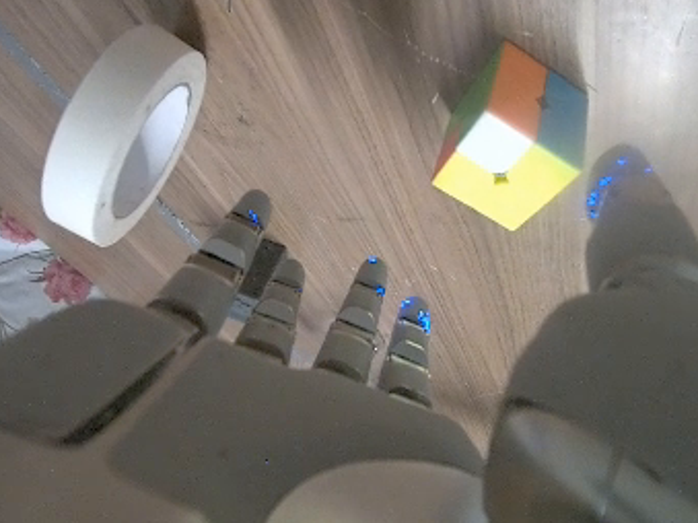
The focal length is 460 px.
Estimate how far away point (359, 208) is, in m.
0.33
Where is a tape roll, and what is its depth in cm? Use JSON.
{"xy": [128, 116], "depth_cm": 20.3}
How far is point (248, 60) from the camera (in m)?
0.26
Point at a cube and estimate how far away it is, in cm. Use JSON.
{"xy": [517, 130], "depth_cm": 18.4}
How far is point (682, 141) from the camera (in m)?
0.22
